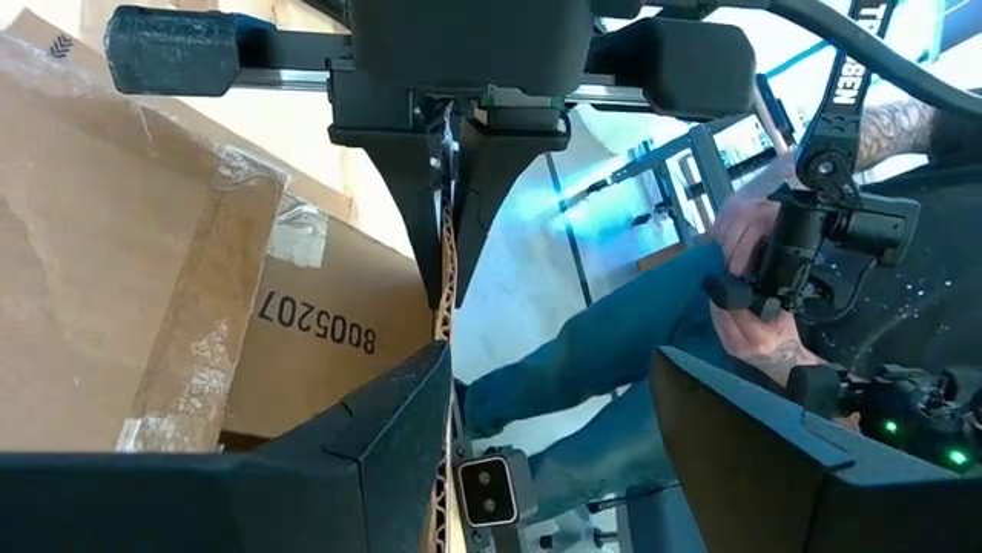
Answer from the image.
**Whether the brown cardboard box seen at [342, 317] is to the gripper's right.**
no

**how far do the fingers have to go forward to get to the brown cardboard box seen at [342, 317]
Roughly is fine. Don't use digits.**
one hundred twelve millimetres

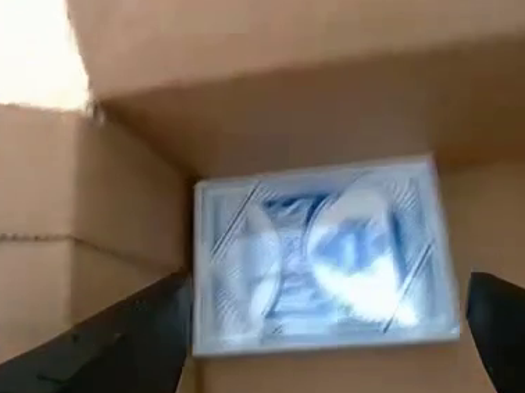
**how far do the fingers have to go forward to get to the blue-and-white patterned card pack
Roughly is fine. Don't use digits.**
sixty-one millimetres

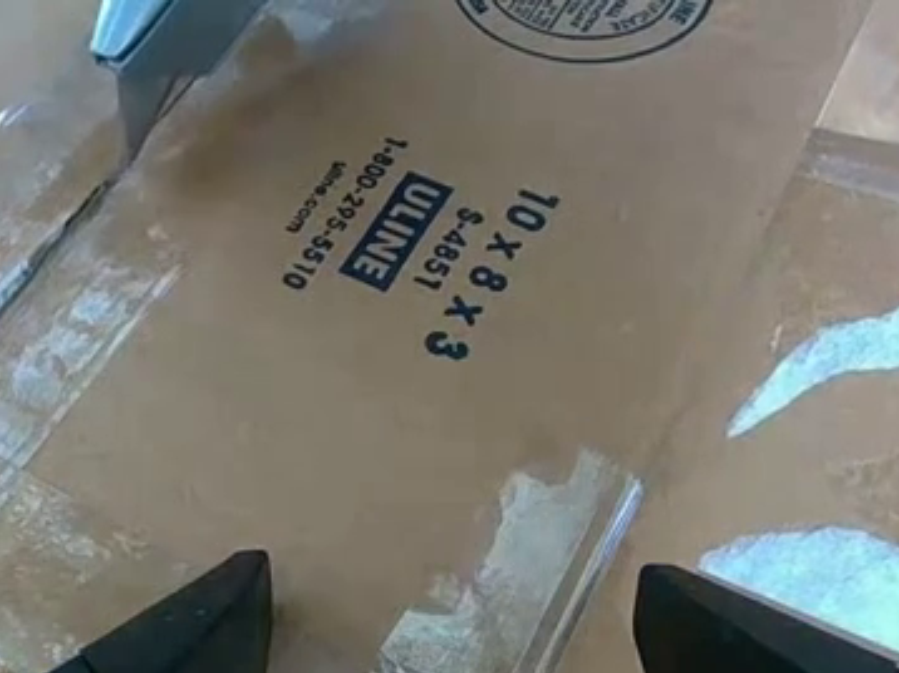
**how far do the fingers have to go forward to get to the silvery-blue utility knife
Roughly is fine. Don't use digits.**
fifty millimetres

